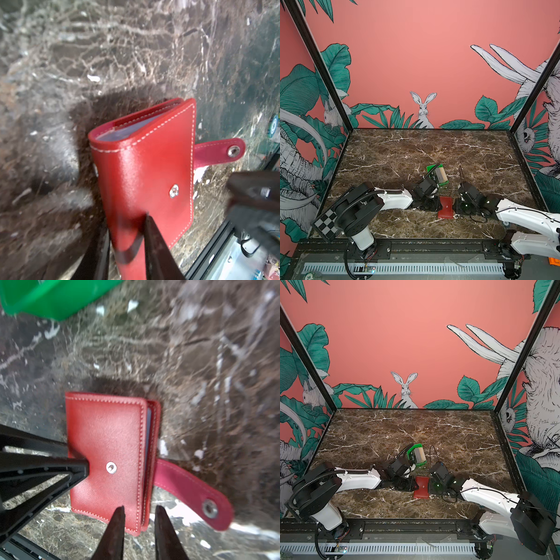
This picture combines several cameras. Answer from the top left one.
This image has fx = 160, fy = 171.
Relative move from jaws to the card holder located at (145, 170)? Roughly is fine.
right: 0.01 metres, up: 0.04 metres, forward: 0.00 metres
